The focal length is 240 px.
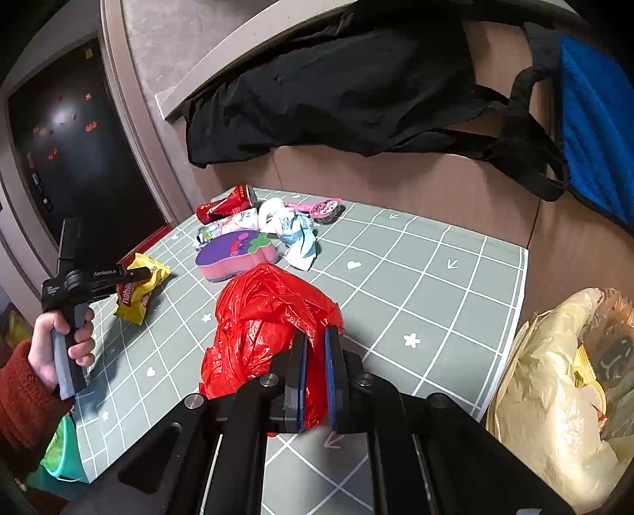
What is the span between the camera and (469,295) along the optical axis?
195 mm

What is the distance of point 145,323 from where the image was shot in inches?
10.92

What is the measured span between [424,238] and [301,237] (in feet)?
0.493

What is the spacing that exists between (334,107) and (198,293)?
285mm

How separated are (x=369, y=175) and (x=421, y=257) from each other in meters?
0.145

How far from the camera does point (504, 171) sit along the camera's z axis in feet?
0.585

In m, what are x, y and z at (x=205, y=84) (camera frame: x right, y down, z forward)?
(-0.240, -0.399, 0.376)

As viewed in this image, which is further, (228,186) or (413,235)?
(228,186)

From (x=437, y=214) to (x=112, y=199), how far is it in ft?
7.536

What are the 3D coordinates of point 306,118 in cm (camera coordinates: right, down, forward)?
(-1.3, -19.9, 28.0)

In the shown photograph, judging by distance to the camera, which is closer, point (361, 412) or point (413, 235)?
point (361, 412)

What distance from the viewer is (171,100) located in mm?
495

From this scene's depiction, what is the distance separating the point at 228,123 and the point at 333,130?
10.68 inches

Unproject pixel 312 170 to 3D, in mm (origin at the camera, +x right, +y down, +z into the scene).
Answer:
(-5, -165, 388)

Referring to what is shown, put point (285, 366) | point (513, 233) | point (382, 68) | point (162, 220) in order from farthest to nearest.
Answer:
point (162, 220)
point (513, 233)
point (382, 68)
point (285, 366)

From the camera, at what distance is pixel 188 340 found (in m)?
0.239

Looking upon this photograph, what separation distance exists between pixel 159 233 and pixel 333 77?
220.2 centimetres

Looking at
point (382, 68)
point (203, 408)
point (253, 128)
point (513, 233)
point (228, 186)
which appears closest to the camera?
point (203, 408)

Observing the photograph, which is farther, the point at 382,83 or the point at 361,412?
the point at 382,83

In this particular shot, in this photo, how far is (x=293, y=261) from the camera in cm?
29.0

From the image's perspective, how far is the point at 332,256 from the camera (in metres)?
0.284

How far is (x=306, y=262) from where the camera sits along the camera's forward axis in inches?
11.22

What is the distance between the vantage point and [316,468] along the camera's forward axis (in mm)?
126
